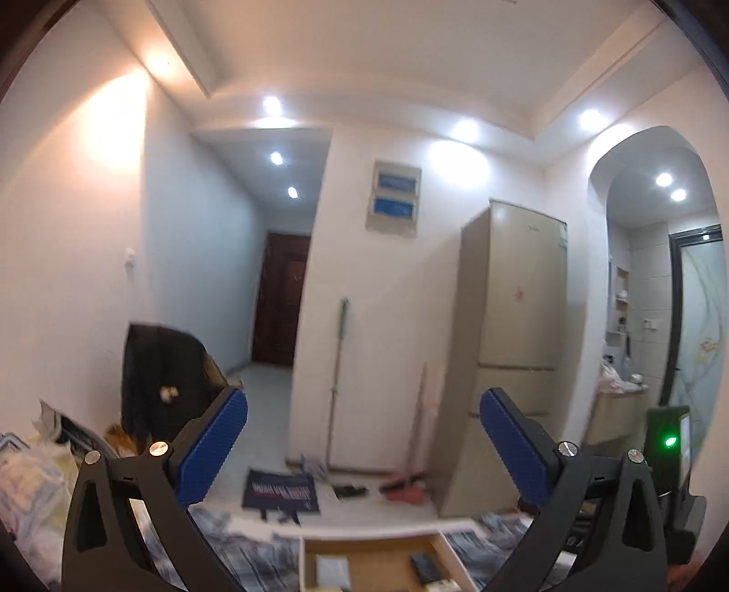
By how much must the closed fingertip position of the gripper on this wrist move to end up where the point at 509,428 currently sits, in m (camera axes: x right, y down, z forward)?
(0.051, 0.008, -0.048)

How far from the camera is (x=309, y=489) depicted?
1.422 meters

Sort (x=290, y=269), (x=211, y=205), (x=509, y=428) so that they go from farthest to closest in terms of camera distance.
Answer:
(x=290, y=269)
(x=211, y=205)
(x=509, y=428)

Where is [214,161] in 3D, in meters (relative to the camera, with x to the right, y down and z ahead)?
(-1.493, -1.457, 2.234)

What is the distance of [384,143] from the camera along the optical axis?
67.26 inches

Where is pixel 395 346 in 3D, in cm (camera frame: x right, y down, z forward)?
(18.8, 23.7, 168.1)

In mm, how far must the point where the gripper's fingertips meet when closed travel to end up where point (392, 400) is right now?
1638

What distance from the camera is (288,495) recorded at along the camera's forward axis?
132.5 cm

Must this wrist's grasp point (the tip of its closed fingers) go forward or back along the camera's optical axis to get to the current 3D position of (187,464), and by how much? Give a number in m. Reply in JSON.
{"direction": "back", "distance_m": 0.071}

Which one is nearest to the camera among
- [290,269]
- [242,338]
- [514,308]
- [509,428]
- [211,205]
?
[509,428]

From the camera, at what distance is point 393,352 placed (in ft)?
5.510

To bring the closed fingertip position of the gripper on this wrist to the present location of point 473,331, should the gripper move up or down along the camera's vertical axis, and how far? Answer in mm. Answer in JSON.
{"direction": "down", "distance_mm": 87}

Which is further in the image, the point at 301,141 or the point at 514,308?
the point at 301,141

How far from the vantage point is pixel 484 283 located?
1.257 m

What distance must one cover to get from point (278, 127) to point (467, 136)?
1391 millimetres

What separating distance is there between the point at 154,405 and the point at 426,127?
2405mm

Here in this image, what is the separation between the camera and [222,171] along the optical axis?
245.4cm

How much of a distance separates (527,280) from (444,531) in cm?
118.3

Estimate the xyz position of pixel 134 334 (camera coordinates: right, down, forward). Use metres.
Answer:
(-1.148, 0.132, 1.048)

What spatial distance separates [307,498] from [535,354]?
1.486 metres

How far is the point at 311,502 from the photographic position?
1294mm

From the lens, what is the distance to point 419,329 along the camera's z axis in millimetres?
1689

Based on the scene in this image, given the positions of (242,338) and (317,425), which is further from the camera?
(242,338)

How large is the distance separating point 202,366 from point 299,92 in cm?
175.4

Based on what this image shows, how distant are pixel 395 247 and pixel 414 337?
0.566 meters

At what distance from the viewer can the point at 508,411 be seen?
0.282ft

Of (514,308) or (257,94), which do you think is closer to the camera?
(514,308)
